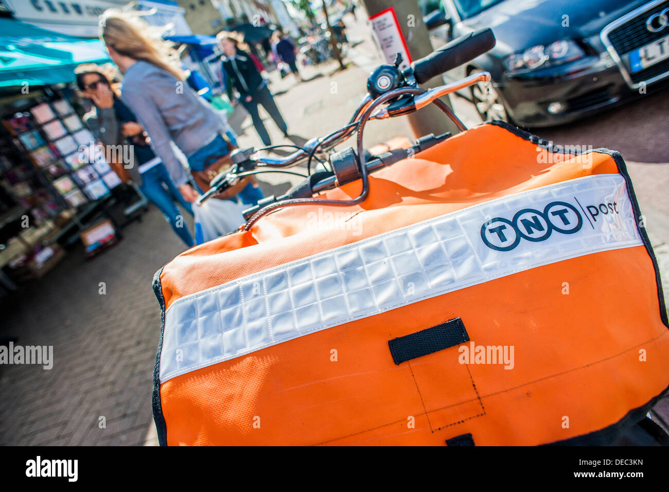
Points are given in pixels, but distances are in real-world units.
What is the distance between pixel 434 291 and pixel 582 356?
1.35ft

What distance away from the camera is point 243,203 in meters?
2.87

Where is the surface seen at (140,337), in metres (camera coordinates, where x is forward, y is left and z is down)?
(3.51, 2.07, 0.98)

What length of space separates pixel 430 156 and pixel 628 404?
3.29ft

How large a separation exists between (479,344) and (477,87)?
13.5 feet

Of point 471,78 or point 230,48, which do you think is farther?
point 230,48

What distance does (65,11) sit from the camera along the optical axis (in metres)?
12.3

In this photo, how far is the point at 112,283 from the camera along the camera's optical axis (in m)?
5.02

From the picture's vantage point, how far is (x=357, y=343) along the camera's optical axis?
96 centimetres

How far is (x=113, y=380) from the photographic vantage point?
3127mm

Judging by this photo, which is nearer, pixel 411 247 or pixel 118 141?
pixel 411 247

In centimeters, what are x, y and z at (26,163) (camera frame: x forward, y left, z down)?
(623, 584, -156)

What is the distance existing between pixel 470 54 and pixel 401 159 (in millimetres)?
519

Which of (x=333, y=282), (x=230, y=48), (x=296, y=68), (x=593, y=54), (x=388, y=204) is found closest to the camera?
(x=333, y=282)

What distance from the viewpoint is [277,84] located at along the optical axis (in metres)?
15.4

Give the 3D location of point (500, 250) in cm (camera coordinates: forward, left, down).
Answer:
(101, -51, 2)

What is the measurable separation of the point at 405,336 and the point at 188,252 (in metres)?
0.88

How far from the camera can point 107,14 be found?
2764 millimetres

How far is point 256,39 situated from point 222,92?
9899 millimetres

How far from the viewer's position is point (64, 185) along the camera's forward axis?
675 cm

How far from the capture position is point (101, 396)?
303 cm

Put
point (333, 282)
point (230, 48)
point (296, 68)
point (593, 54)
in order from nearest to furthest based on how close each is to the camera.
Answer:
point (333, 282), point (593, 54), point (230, 48), point (296, 68)

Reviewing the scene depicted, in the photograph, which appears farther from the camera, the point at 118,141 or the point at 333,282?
the point at 118,141
